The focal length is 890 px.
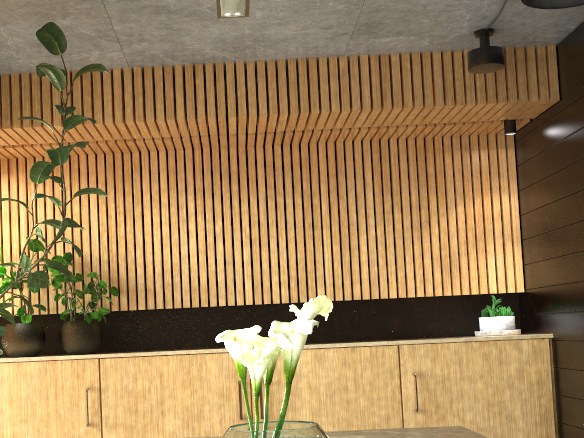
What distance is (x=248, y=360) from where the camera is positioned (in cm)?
206

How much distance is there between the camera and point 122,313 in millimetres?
7978

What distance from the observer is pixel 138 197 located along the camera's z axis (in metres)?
7.93

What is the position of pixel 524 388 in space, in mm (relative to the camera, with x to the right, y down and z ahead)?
(1879, 1379, 7314)

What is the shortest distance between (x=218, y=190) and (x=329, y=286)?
4.31ft

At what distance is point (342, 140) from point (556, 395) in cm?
281

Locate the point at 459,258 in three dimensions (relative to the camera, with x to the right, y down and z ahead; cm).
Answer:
(149, 36, 807)

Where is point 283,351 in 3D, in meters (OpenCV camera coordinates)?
(-0.02, 0.31, 2.05)

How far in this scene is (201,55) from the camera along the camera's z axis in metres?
6.75

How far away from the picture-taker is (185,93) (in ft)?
23.8

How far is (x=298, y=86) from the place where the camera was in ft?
23.2

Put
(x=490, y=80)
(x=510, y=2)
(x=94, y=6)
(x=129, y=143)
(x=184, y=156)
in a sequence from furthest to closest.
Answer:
1. (x=184, y=156)
2. (x=129, y=143)
3. (x=490, y=80)
4. (x=510, y=2)
5. (x=94, y=6)

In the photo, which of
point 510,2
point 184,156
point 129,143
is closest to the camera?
point 510,2

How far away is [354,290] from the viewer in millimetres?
7935

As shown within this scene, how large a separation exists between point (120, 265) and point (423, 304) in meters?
2.77

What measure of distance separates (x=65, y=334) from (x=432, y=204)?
3.43 m

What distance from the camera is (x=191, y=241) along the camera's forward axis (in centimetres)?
790

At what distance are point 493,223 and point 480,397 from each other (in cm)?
166

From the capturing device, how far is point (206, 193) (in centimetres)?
797

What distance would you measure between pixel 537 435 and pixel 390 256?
1937 millimetres

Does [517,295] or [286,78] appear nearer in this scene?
[286,78]

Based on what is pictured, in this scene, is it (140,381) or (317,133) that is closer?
(140,381)

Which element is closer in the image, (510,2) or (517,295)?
(510,2)
